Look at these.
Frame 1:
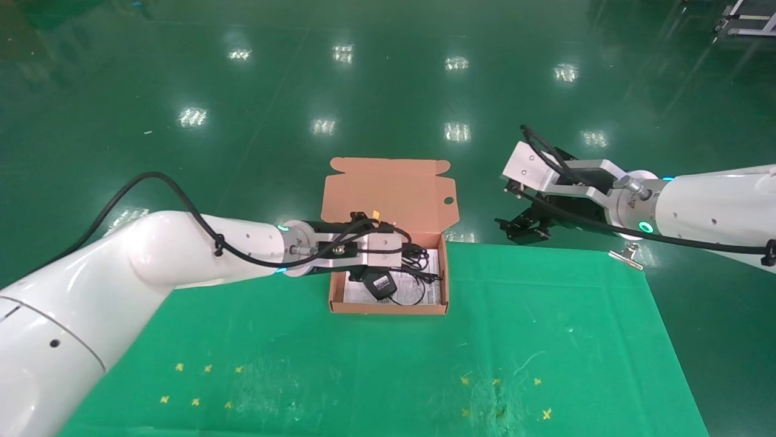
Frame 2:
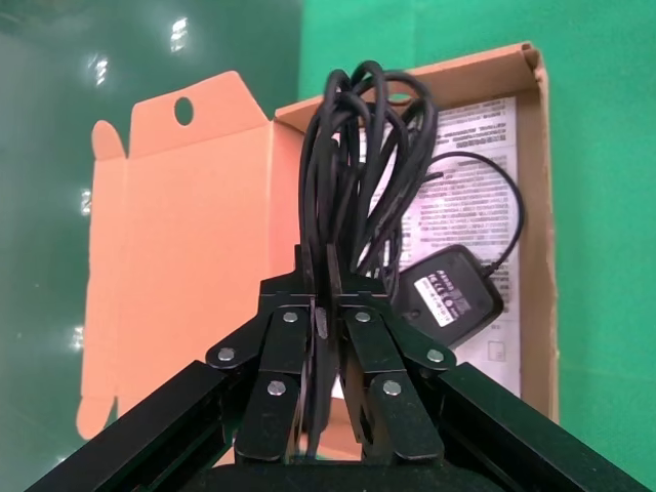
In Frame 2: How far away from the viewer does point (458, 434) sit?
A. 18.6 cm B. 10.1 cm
B
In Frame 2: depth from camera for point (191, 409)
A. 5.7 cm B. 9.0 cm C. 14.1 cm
B
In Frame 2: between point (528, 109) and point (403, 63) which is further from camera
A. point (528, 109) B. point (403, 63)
B
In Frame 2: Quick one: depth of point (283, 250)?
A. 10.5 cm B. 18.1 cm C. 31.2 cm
C
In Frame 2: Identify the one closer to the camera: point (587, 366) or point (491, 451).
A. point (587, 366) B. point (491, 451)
B
